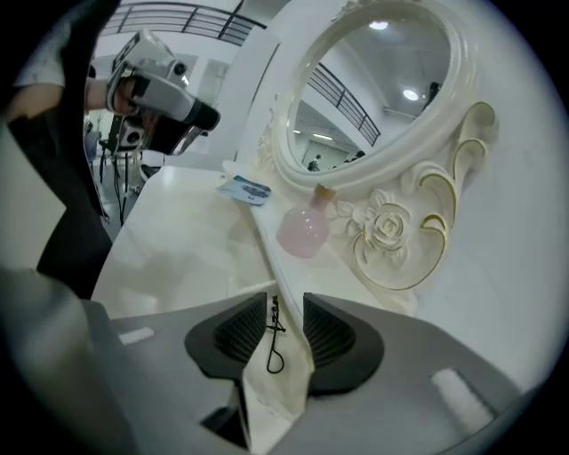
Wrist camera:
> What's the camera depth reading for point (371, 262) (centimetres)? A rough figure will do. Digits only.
18
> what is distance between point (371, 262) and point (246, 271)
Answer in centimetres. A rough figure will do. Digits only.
22
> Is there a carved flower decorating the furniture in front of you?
Yes, there is a carved rose beside the mirror.
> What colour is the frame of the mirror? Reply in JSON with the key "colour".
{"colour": "white"}
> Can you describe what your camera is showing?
My gripper is over a white dressing table with an ornate oval mirror, a pink bottle and a small blue packet, while someone at the left holds a handheld device.
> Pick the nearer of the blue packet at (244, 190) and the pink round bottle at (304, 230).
pink round bottle
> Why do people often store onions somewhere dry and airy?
Dry, moving air helps stop onions from rotting or sprouting.
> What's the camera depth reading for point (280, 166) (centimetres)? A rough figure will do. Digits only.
37
